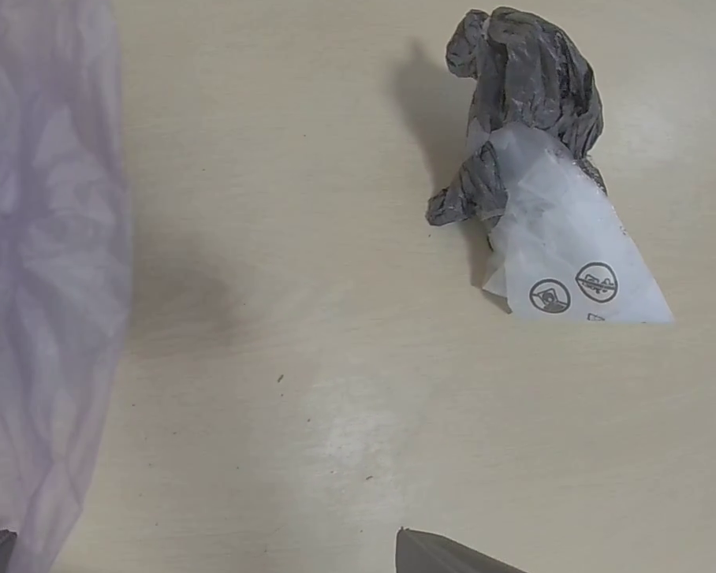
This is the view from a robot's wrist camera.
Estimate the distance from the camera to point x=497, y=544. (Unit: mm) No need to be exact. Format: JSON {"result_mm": 275}
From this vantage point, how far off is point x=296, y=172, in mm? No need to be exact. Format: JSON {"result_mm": 272}
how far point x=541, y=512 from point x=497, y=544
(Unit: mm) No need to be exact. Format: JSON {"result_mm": 41}
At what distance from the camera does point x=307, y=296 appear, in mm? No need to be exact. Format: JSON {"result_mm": 261}
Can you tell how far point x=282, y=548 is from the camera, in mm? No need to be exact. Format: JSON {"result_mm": 234}
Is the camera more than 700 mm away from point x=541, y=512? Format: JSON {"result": false}
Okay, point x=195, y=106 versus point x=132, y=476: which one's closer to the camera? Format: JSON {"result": "point x=132, y=476"}
